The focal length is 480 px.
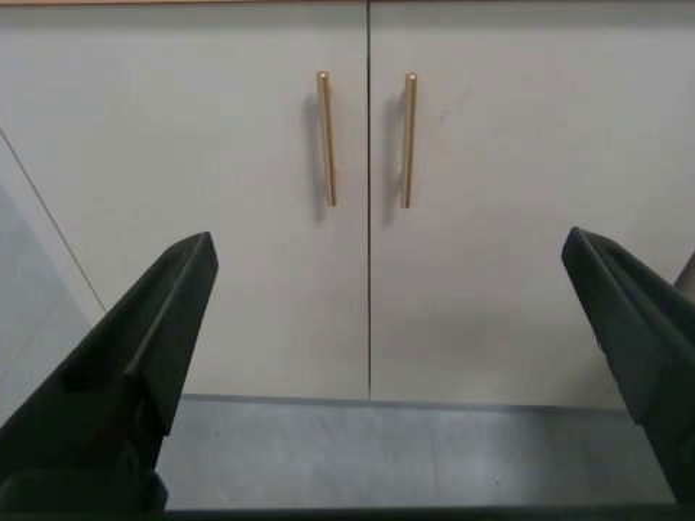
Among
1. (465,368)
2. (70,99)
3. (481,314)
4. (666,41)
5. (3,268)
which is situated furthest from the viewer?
(465,368)

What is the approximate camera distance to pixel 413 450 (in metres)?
0.942

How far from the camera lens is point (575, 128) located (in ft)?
1.620

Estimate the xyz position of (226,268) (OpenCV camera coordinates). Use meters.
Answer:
(-0.166, 0.011, 0.658)

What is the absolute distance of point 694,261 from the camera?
0.632m

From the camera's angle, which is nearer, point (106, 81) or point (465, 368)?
point (106, 81)

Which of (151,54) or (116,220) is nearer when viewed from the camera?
(151,54)

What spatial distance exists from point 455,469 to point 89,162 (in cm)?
80.9

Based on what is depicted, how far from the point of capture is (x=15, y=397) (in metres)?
0.607

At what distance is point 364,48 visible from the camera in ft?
1.469

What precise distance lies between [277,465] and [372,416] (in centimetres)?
21.7

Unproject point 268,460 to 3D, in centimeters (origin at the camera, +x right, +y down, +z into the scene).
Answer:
(-15.5, 39.3, 92.9)

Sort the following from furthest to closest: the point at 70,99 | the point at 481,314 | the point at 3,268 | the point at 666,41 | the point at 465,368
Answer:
the point at 465,368
the point at 481,314
the point at 3,268
the point at 70,99
the point at 666,41

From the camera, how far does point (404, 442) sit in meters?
0.956

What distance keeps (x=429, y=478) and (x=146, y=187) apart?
72.1 centimetres

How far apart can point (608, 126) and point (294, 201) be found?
35.4cm

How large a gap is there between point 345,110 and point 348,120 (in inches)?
0.46

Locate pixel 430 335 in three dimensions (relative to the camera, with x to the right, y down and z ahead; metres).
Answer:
(0.131, 0.118, 0.751)

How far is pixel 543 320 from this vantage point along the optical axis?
2.338 ft

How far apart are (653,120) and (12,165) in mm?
706

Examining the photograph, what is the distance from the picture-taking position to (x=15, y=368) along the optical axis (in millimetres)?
606

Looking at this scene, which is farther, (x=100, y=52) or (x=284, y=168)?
(x=284, y=168)

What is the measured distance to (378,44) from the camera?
1.457 feet
